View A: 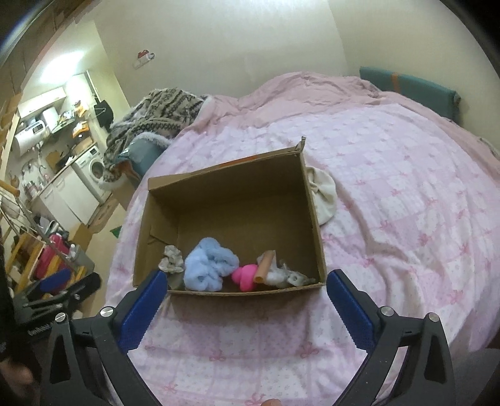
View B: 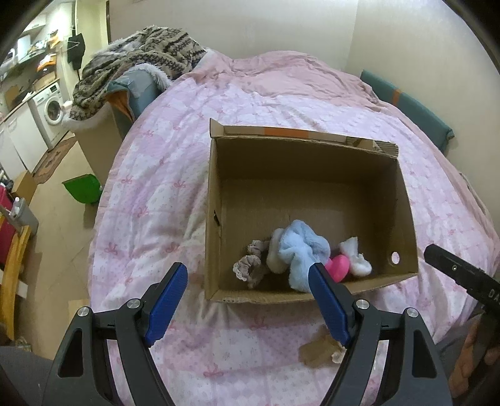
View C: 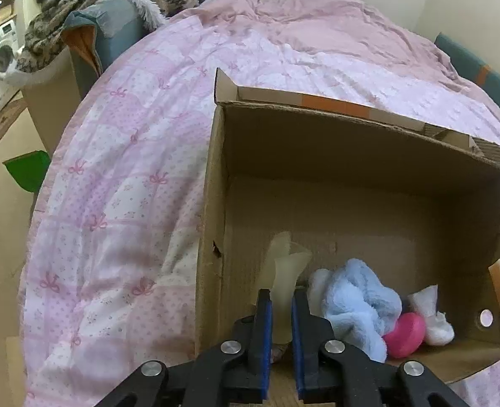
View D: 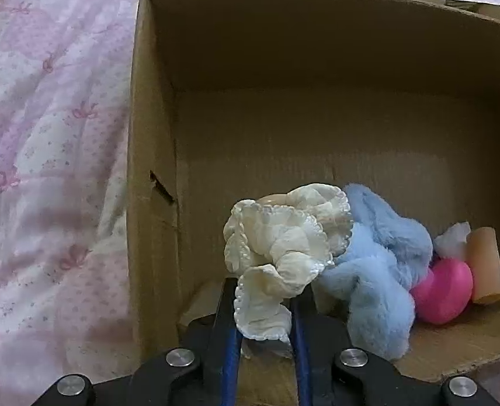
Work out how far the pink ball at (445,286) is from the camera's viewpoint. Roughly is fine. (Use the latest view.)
Approx. 8 inches.
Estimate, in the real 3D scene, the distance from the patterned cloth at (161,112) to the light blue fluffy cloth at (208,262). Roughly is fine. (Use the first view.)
Approx. 35 inches.
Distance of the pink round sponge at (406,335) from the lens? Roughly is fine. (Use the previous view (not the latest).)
Approx. 7 inches.
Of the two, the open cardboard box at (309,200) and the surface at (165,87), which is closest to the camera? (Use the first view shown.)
The open cardboard box at (309,200).
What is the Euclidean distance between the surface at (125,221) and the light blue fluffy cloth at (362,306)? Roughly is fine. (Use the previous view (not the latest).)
Approx. 9 inches.
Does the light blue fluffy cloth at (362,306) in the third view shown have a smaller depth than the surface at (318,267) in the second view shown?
No.
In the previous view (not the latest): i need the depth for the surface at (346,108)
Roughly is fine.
Approx. 13 inches.
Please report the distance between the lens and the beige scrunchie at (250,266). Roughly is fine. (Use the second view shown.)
Approx. 10 inches.
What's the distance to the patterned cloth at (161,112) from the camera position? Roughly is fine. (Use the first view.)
Approx. 32 inches.
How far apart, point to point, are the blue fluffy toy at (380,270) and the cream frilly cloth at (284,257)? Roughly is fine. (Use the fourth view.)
Approx. 3 inches.
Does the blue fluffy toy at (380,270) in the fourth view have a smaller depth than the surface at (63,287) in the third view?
Yes.
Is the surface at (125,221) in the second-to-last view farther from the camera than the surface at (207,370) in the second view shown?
Yes.
